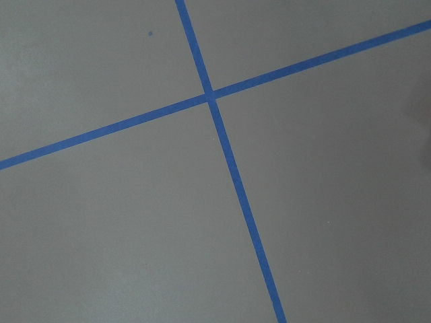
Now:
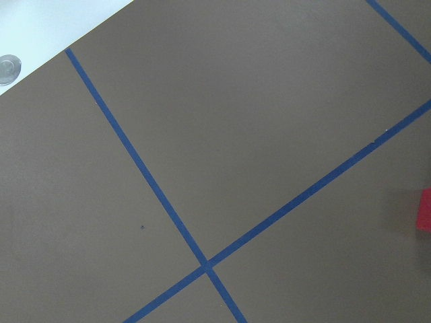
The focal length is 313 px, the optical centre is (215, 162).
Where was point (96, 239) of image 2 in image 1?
[94, 31]
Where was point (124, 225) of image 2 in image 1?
[131, 24]
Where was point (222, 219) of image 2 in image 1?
[242, 51]
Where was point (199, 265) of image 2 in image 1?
[203, 93]
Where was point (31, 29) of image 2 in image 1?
out of view
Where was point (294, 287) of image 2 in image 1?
[293, 142]
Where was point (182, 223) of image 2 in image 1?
[197, 42]
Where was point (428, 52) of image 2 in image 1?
out of view
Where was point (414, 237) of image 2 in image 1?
[430, 130]
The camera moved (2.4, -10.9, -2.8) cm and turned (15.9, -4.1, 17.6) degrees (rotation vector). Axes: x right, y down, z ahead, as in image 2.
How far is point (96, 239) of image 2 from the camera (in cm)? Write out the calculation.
In image 1: (94, 31)
Lens distortion: small
Corrected for the turn = (94, 31) rotated by (-15.9, 4.1, -17.6) degrees = (107, 160)
Disparity in y = 160 - 239 = -79 px
Pixels from centre = 160 - 162 = -2 px
Depth = (focal length × move down - pixels from centre × move ahead) / disparity = (313 × (-10.9) - (-2) × (-2.8)) / (-79) = (-3411.7 - 5.6) / (-79) = -3417.3 / (-79) = 43.3 cm
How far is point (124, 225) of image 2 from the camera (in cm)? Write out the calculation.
In image 1: (131, 24)
Lens distortion: small
Corrected for the turn = (131, 24) rotated by (-15.9, 4.1, -17.6) degrees = (137, 144)
Disparity in y = 144 - 225 = -81 px
Pixels from centre = 144 - 162 = -18 px
Depth = (focal length × move down - pixels from centre × move ahead) / disparity = (313 × (-10.9) - (-18) × (-2.8)) / (-81) = (-3411.7 - 50.4) / (-81) = -3462.1 / (-81) = 42.7 cm
